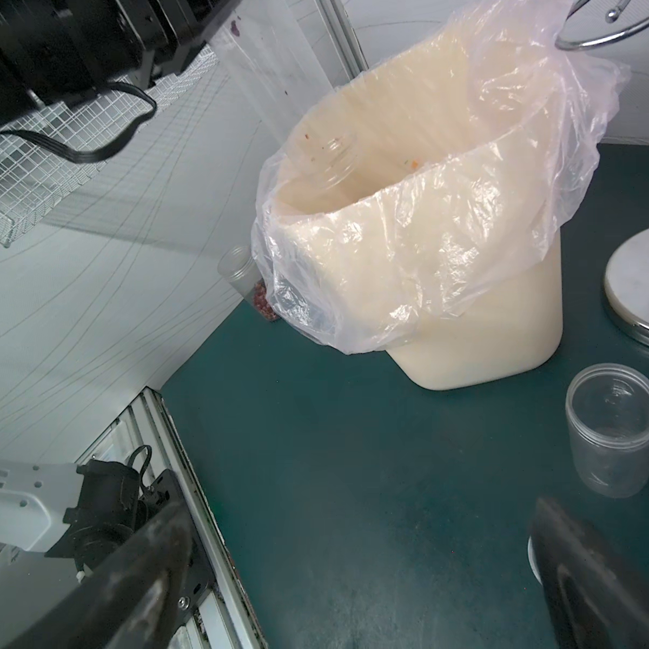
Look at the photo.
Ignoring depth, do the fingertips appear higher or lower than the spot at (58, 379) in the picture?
The fingertips are lower in the picture.

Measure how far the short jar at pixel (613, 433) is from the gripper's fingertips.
It's 8.9 in.

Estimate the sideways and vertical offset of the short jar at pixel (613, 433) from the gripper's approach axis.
Shift 6.7 in right and 3.4 in down.

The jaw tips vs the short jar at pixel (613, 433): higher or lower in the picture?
The jaw tips are lower in the picture.

